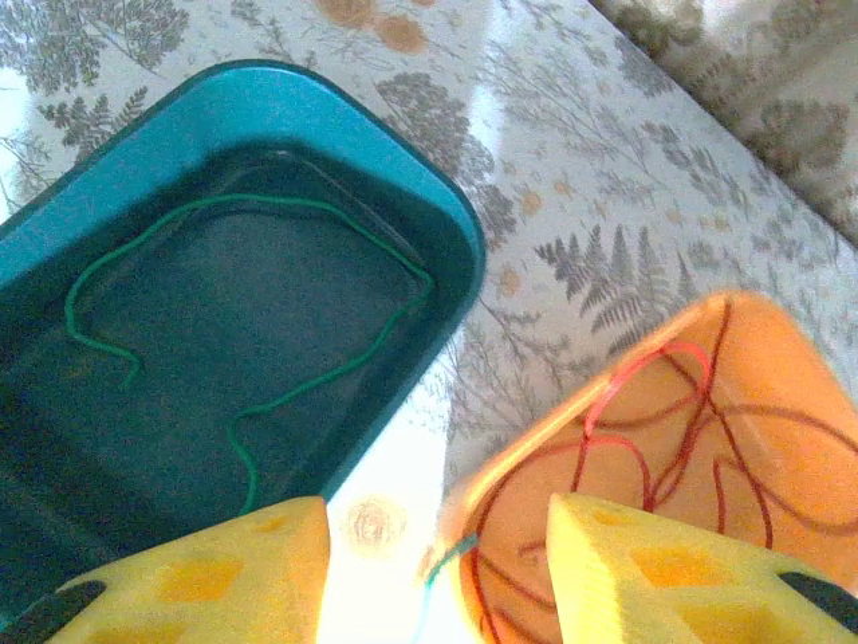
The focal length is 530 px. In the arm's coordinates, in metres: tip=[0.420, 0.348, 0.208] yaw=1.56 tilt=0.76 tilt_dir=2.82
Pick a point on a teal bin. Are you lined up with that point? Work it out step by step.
Teal bin: at (248, 298)
Spot straight below the gripper: (334, 491)
Offset right in the picture ≈ -0.048 m
Offset up in the picture ≈ 0.098 m
Picture right, in the arm's axes = (cos(yaw), sin(yaw)) = (cos(1.56), sin(1.56)) = (0.011, 1.000)
Picture up, in the arm's axes = (-sin(yaw), cos(yaw)) = (-1.000, 0.011)
Move = offset right · picture right + offset up · picture up = -0.048 · (0.011, 1.000) + 0.098 · (-1.000, 0.011) = (-0.099, -0.047) m
Goal = tip + move = (0.420, 0.348) + (-0.099, -0.047) = (0.321, 0.301) m
Length of the move = √((-0.099)² + (-0.047)²) = 0.110 m
Lined up (within 0.02 m)? 0.110 ≥ 0.02, so no
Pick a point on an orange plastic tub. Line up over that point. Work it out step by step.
Orange plastic tub: at (779, 399)
Spot straight below the gripper: (334, 491)
Offset right in the picture ≈ 0.261 m
Offset up in the picture ≈ 0.046 m
Picture right, in the arm's axes = (cos(yaw), sin(yaw)) = (cos(1.56), sin(1.56)) = (0.011, 1.000)
Picture up, in the arm's axes = (-sin(yaw), cos(yaw)) = (-1.000, 0.011)
Move = offset right · picture right + offset up · picture up = 0.261 · (0.011, 1.000) + 0.046 · (-1.000, 0.011) = (-0.043, 0.262) m
Goal = tip + move = (0.420, 0.348) + (-0.043, 0.262) = (0.377, 0.610) m
Length of the move = √((-0.043)² + 0.262²) = 0.266 m
Lined up before moving (within 0.02 m)? 0.266 ≥ 0.02, so no
